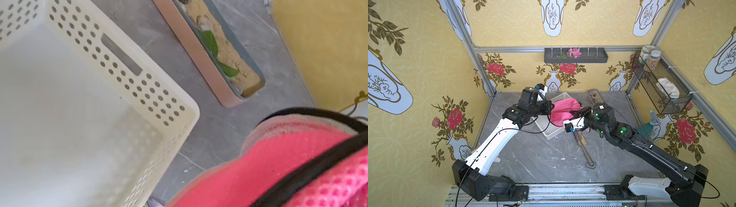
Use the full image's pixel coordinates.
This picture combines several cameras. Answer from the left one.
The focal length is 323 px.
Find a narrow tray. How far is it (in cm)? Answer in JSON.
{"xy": [235, 98], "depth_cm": 54.5}
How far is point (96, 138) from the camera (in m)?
0.43
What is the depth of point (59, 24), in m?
0.45
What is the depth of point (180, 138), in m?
0.40
